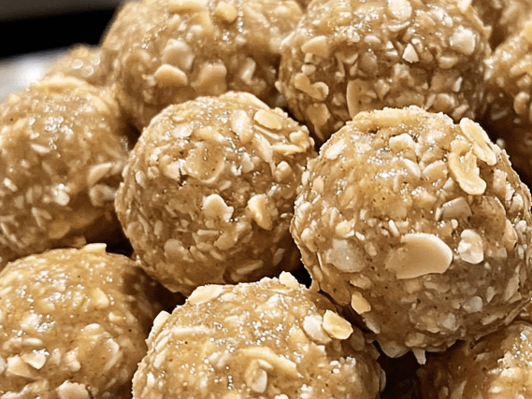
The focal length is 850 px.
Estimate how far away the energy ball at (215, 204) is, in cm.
14.4
